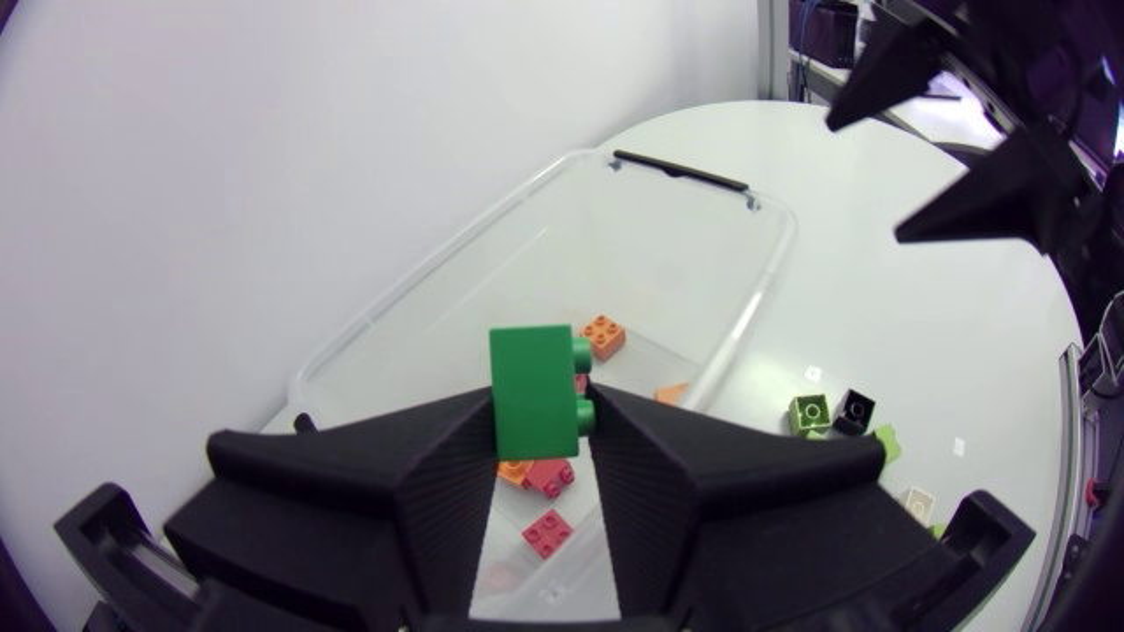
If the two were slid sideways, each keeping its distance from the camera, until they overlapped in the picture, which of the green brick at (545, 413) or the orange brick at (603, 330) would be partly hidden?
the orange brick
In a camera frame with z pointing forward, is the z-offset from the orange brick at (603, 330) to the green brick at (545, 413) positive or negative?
negative
